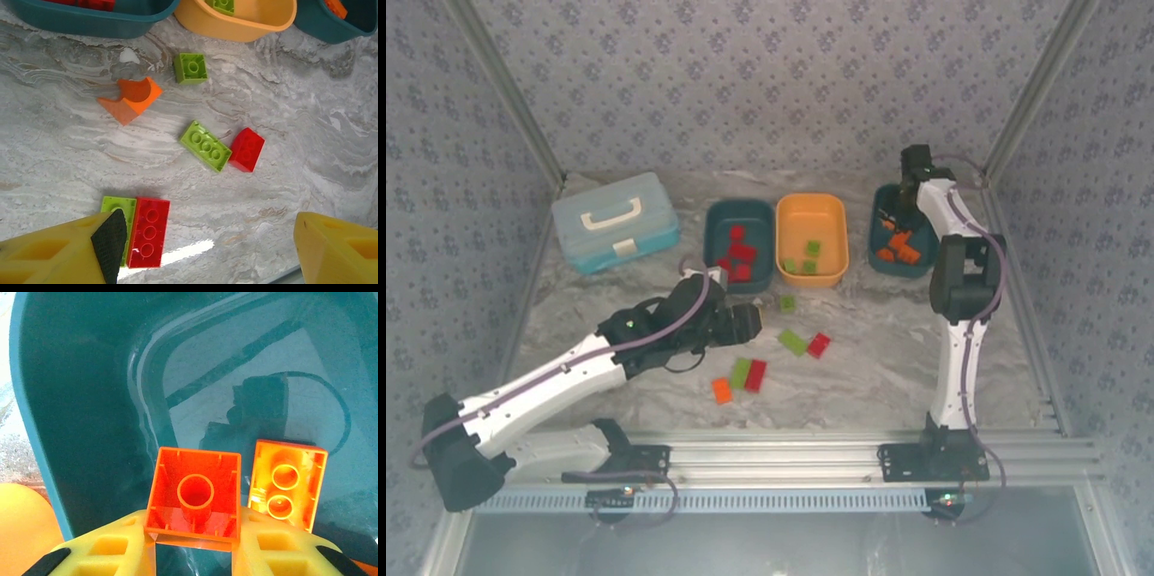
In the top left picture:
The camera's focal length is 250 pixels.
jaw tip to the green brick seen at (130, 207) distance	0.17 meters.
